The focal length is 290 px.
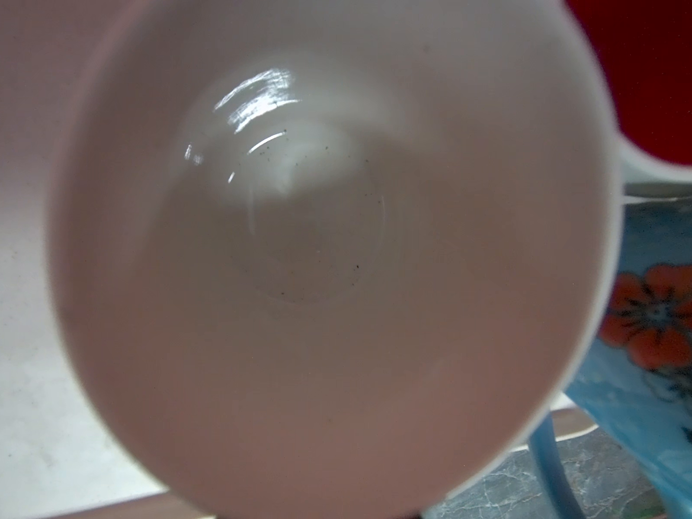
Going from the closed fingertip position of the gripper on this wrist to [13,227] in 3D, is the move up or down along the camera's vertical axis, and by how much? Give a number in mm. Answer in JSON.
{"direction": "up", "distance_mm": 61}

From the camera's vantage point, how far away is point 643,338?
0.09 meters

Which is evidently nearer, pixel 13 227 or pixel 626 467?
pixel 13 227

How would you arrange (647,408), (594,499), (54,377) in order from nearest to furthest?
(647,408), (54,377), (594,499)

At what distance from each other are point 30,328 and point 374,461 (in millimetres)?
135

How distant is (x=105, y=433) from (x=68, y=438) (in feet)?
0.05

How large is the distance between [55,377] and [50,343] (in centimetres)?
1.4

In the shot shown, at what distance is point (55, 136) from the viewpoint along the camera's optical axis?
9.2 centimetres

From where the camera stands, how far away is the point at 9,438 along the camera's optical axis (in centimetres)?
10.8

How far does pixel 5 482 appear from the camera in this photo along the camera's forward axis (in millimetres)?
111

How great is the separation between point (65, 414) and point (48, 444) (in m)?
0.01

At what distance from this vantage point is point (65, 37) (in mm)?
88

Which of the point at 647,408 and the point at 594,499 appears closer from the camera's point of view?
the point at 647,408

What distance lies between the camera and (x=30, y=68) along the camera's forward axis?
0.09m

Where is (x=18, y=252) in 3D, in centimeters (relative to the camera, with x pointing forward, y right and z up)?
(9.6, -12.1, 0.2)

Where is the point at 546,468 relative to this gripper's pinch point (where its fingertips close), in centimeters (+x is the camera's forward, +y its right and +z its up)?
(3.0, 8.8, -2.8)

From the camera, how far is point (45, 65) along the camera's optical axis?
0.288ft

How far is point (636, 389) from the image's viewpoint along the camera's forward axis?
9.0cm

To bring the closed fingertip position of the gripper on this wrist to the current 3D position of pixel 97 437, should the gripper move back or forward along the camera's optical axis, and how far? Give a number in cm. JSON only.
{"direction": "forward", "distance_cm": 2.3}

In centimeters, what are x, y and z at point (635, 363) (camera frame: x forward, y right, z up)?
(9.0, 8.0, -2.7)

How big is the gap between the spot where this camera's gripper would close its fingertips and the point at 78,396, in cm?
10.5

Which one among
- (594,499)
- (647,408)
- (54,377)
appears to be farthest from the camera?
(594,499)

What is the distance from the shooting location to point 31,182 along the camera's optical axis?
0.09 metres

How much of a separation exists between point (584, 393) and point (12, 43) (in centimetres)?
21.6

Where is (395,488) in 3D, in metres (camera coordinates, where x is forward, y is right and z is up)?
(0.064, 0.010, -0.046)

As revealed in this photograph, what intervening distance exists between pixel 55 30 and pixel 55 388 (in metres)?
0.12
